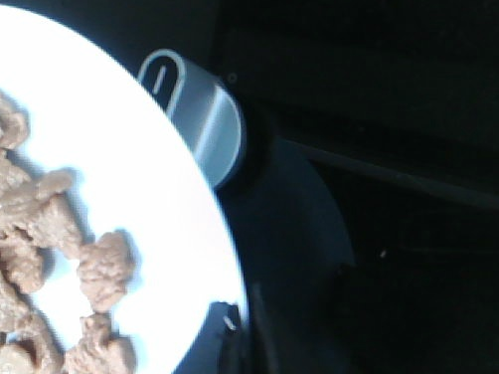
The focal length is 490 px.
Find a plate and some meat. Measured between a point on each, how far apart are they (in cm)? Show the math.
Plate: pixel (97, 125), depth ≈ 13.4 cm
Meat: pixel (106, 267), depth ≈ 14.0 cm
Gap in the image plane ≈ 3.9 cm
Depth gap = 14.0 − 13.4 = 0.6 cm
Straight-line distance = √(gap in the image plane² + depth gap²) = √(3.9² + 0.6²) = 3.9 cm
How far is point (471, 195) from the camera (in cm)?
14.3
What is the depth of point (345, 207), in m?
0.16
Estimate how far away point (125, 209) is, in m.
0.14
